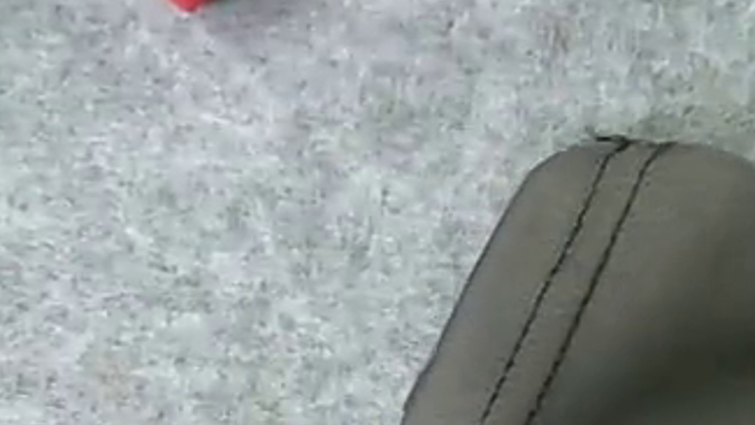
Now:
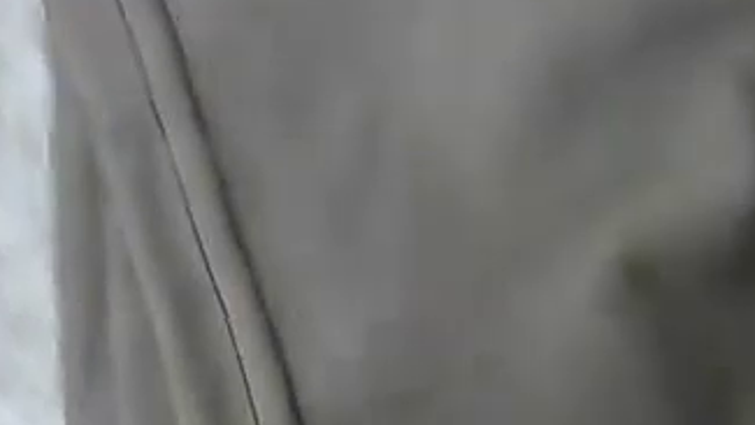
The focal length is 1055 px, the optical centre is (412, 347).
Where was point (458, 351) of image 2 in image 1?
out of view
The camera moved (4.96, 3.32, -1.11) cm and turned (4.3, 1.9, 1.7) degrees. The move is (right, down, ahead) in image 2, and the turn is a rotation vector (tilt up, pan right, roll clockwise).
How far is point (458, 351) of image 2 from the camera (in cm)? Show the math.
In image 1: out of view, so can't triangulate
Depth by eye ≈ 17.4 cm
